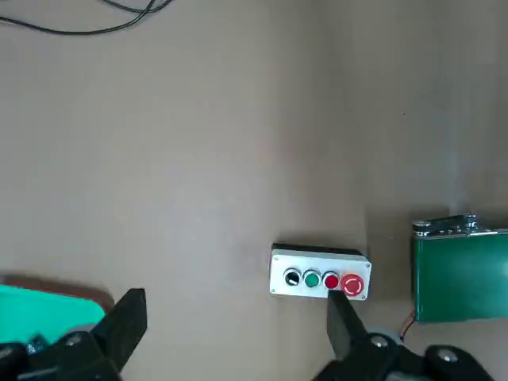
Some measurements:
The distance from the fingertips to the control box @ 320,275 is 39.3 cm.
